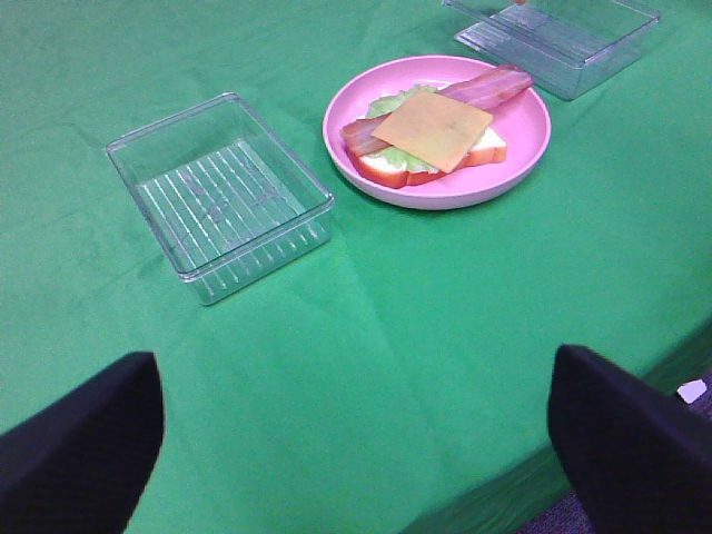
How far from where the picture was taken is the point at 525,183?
501 mm

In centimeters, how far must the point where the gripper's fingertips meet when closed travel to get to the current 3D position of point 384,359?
28.1

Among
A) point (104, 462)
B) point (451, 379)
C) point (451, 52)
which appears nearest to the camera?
point (104, 462)

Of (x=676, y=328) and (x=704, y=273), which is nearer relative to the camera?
(x=676, y=328)

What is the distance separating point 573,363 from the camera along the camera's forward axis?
0.11m

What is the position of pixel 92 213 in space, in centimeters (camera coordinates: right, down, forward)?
(-24.3, -2.8, 51.5)

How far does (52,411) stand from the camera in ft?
0.30

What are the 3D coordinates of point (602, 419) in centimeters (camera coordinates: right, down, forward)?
(4.5, 3.2, 10.0)

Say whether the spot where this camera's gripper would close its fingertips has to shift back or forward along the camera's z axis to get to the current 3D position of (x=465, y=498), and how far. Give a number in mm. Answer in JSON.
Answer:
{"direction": "forward", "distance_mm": 219}

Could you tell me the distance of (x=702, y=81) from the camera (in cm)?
57.7

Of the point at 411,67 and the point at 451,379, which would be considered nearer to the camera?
the point at 451,379

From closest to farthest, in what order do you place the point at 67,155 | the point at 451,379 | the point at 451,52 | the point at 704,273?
1. the point at 451,379
2. the point at 704,273
3. the point at 67,155
4. the point at 451,52

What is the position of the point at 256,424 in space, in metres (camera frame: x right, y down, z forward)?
(-0.066, 0.122, 0.371)

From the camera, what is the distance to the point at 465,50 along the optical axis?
64.7 centimetres

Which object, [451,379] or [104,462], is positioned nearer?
[104,462]

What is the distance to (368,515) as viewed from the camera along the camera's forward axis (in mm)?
331

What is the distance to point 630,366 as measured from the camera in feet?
1.25

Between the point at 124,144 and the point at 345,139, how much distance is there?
0.665 ft

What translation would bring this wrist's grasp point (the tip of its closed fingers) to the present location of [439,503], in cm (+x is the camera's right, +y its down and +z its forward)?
(5.2, 12.6, 21.3)

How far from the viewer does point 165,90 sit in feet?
2.09

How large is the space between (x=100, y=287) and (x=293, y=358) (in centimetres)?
18.0

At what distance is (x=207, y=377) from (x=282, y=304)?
0.255ft

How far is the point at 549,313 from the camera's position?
0.41m

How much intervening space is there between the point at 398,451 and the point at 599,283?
20.3cm

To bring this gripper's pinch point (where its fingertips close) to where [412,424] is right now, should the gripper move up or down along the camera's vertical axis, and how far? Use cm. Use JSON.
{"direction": "down", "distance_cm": 8.8}

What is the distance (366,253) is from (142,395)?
0.35 metres

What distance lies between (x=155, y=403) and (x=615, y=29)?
0.67 m
